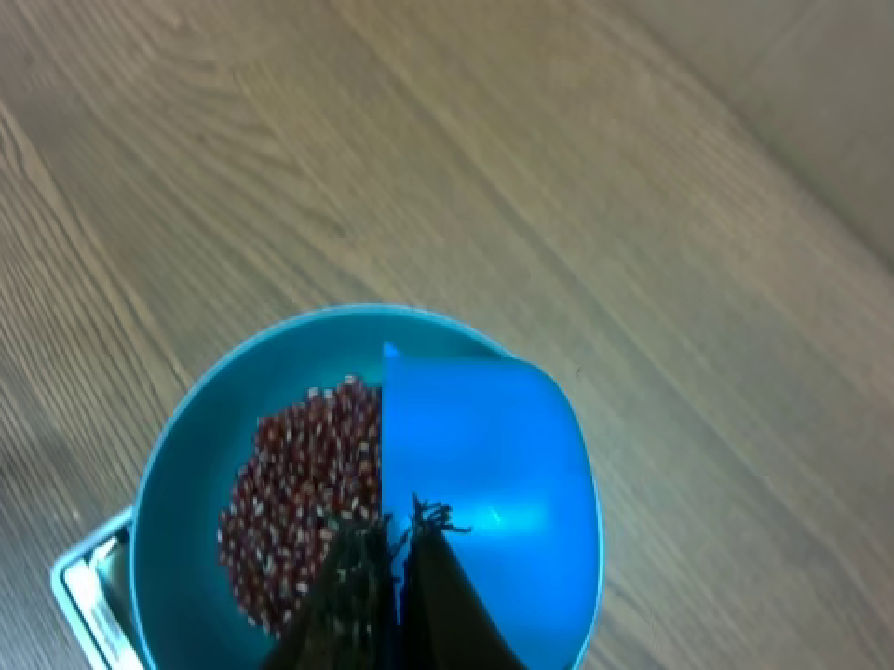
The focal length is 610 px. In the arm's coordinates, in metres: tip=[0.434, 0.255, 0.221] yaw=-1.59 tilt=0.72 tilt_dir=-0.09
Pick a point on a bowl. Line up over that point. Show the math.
Bowl: at (323, 347)
Where the gripper would land: (378, 523)
Error right in the image ~ -0.026 m
Error up in the image ~ 0.073 m
Image right, in the arm's axes = (cos(yaw), sin(yaw)) = (cos(-1.59), sin(-1.59)) = (-0.019, -1.000)
Image up, in the arm's axes = (-sin(yaw), cos(yaw)) = (1.000, -0.019)
Move = error right * image right + error up * image up = -0.026 * (-0.019, -1.000) + 0.073 * (1.000, -0.019) = (0.073, 0.025) m
New position = tip + move = (0.434, 0.255) + (0.073, 0.025) = (0.507, 0.280) m
Distance to move = sqrt(0.073**2 + 0.025**2) = 0.077 m
Lined up before the move (within 0.02 m)? 0.077 >= 0.02, so no
